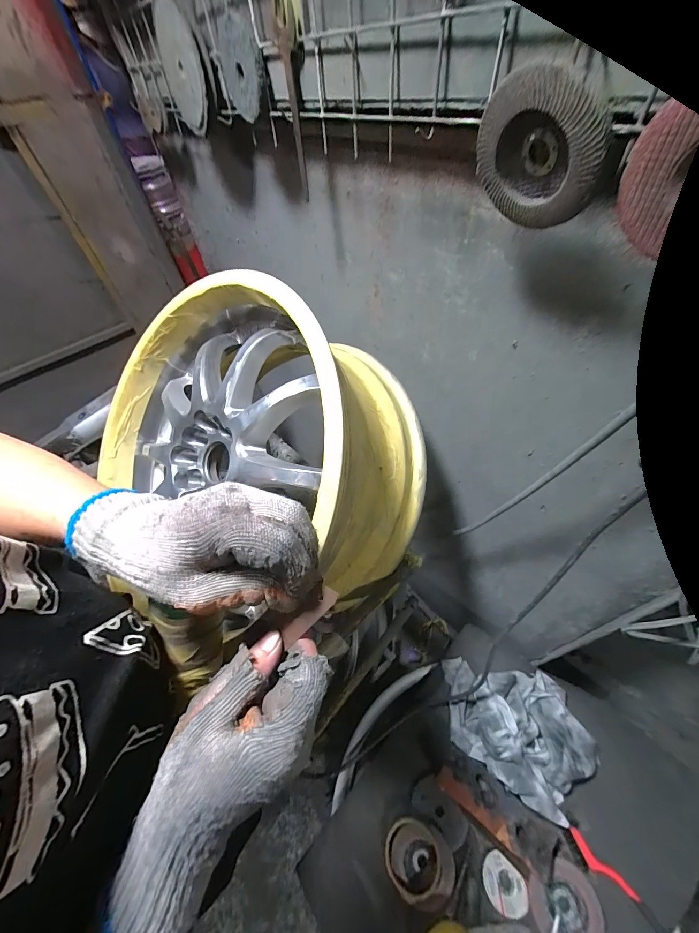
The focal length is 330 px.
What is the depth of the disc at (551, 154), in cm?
23.3
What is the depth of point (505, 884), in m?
0.490
